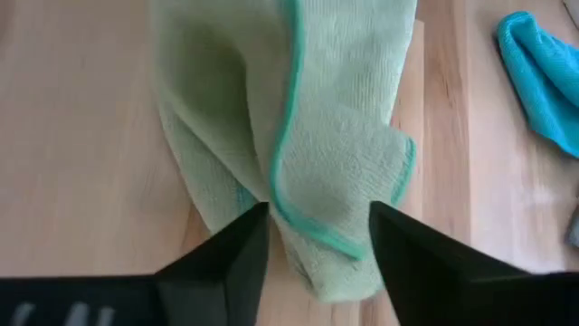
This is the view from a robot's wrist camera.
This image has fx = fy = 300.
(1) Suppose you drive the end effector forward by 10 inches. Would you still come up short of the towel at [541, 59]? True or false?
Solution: False.
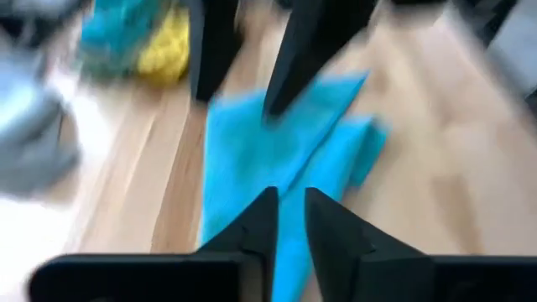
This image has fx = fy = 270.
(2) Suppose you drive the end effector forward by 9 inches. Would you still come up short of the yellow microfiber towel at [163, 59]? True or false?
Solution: True.
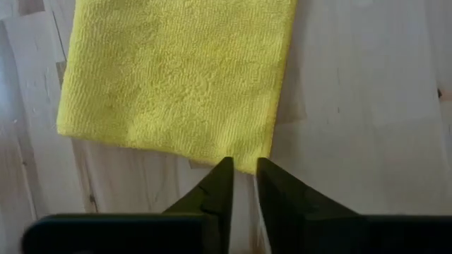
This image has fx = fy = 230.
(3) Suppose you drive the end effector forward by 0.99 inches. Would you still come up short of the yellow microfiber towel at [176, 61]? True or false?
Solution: True.
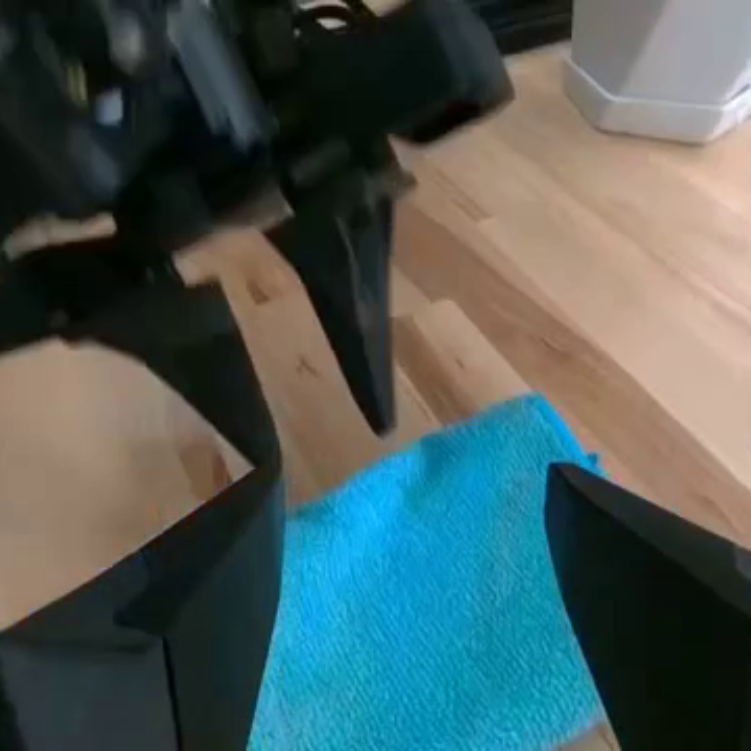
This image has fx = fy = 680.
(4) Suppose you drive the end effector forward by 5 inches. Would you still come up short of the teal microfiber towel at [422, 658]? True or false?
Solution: False.
